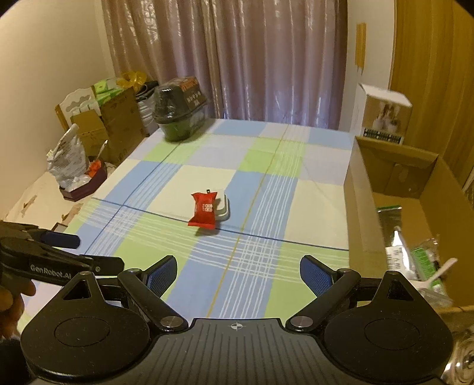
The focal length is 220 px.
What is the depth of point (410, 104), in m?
0.380
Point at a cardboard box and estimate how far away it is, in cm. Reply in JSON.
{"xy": [381, 114], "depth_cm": 42.1}
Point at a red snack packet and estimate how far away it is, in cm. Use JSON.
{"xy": [203, 218], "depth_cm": 37.9}
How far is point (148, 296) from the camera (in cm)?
7.0
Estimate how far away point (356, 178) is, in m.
0.338
